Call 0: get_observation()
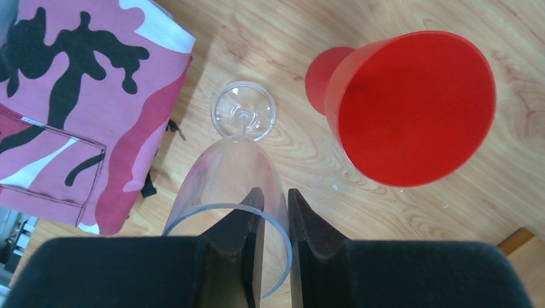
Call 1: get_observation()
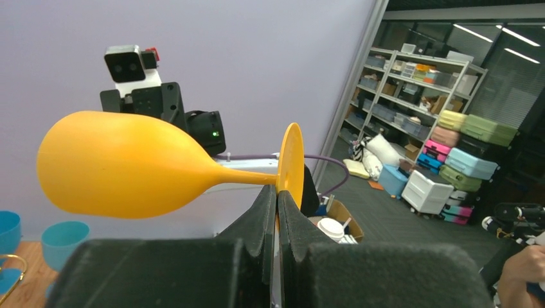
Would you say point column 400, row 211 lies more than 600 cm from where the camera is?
No
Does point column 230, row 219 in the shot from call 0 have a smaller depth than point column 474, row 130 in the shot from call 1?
Yes
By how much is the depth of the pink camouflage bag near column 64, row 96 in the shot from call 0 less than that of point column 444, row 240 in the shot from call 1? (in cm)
287.0 cm
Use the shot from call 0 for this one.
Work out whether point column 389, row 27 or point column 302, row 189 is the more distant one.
Point column 302, row 189
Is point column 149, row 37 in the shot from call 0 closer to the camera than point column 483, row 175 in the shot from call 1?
Yes
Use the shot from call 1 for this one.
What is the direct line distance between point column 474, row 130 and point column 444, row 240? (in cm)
143.8 cm
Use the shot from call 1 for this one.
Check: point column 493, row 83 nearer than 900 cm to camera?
Yes
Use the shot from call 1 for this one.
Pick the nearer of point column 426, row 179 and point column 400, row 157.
Point column 426, row 179
